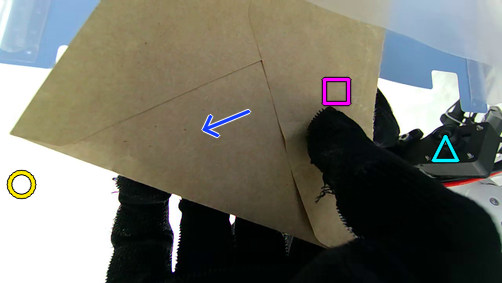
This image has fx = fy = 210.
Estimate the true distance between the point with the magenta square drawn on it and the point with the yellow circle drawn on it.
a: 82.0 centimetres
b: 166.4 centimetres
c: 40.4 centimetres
c: 40.4 centimetres
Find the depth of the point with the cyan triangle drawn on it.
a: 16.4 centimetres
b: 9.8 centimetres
a: 16.4 centimetres
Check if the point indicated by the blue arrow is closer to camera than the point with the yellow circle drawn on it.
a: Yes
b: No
a: Yes
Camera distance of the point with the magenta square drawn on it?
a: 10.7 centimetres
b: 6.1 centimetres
a: 10.7 centimetres
